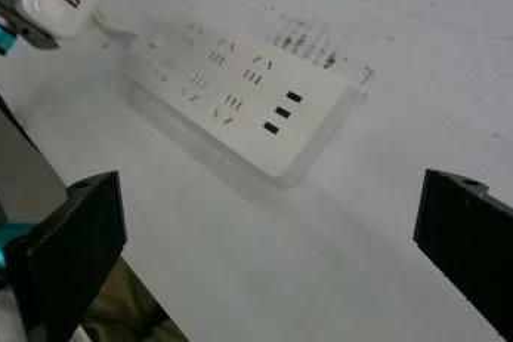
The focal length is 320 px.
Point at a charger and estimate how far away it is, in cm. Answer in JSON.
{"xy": [61, 3], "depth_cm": 15.7}
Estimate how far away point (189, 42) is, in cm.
29.2
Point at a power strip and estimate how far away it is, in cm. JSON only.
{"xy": [240, 98], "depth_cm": 25.0}
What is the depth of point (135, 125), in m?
0.325
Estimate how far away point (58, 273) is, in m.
0.066
